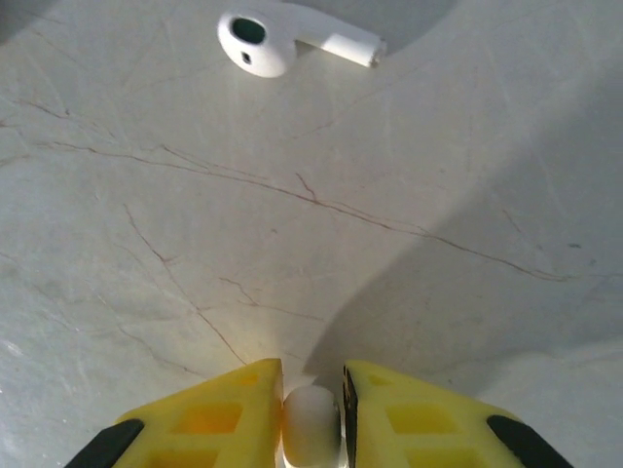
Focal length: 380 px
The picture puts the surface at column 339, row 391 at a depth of 0.10 metres.
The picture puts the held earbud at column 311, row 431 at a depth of 0.09 metres.
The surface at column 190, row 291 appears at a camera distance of 0.09 metres.
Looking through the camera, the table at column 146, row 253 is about 0.09 metres away.
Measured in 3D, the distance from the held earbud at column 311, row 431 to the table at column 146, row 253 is 0.06 metres.
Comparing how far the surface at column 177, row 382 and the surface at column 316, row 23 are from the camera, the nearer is the surface at column 316, row 23.
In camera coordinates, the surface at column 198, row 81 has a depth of 0.08 metres.
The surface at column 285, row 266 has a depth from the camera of 0.09 metres.
